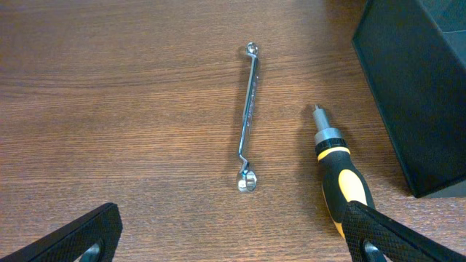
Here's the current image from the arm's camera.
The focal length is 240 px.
Is the yellow-and-black screwdriver at 345,188 to the left or right of the silver wrench at 246,179 in the image?
Answer:
Right.
Moving 0.11 m along the pointing direction, do the gripper's fingertips overshoot the yellow-and-black screwdriver at 345,188? Yes or no?
Answer:
Yes.
